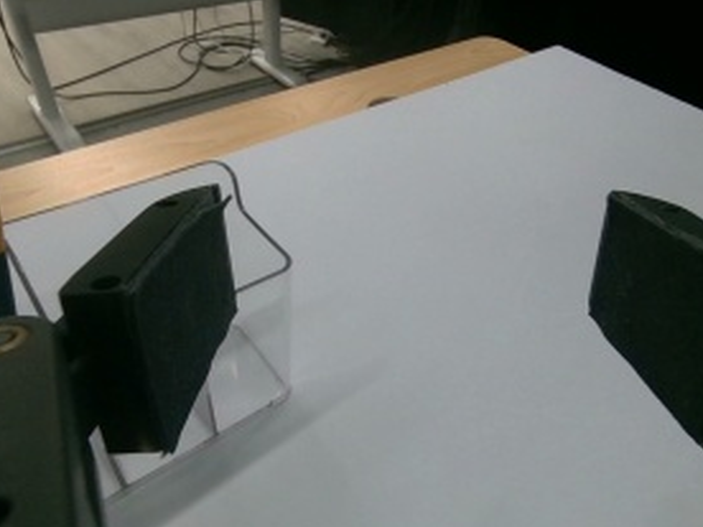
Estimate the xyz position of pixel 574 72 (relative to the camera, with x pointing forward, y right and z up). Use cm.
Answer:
(59.5, 24.4, 20.9)

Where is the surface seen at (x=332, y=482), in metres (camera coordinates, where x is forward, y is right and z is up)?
(0.239, -0.008, -0.095)

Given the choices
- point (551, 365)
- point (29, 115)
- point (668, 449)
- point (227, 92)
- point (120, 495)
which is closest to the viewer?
point (120, 495)

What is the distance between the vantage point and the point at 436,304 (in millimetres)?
324

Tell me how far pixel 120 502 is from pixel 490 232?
0.887 ft

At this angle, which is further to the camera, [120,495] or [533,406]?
[533,406]

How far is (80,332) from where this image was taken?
76 mm

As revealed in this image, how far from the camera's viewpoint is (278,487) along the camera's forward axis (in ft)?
0.773

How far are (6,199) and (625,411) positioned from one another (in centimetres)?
42.3

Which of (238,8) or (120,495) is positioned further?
(238,8)

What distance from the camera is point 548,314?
32.4 cm

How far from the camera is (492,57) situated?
0.669 m

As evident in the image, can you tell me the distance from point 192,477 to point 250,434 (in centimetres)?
3.1

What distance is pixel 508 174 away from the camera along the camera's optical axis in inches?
17.16

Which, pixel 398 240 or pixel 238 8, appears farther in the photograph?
pixel 238 8

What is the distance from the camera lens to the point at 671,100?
56.3 cm

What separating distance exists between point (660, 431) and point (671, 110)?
0.401 metres

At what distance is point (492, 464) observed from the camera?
249 millimetres

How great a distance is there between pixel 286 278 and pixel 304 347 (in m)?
0.087

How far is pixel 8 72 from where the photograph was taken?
197.3 cm

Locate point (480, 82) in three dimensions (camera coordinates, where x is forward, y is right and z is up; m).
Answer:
(0.561, 0.132, 0.184)

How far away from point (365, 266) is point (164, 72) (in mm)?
1985

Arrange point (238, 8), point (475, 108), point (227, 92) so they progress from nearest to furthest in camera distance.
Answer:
point (475, 108) < point (227, 92) < point (238, 8)
